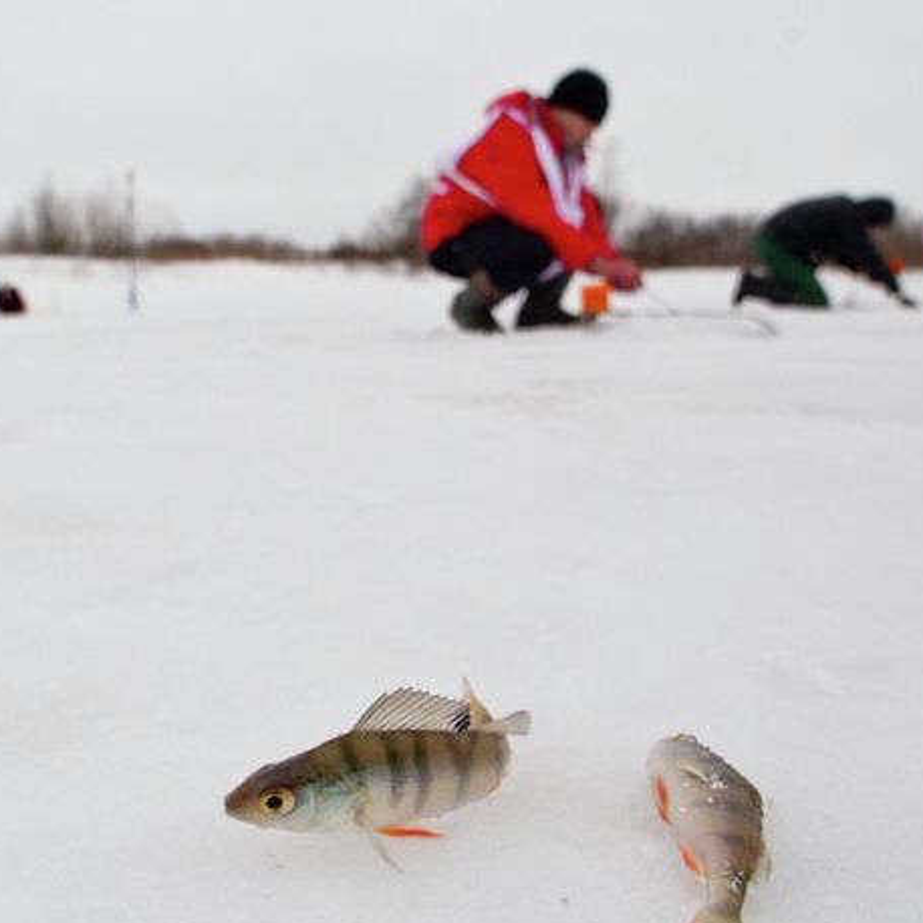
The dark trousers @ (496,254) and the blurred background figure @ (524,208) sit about 0.22 meters from each other.
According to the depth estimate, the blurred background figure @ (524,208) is 4.70 meters from the camera.
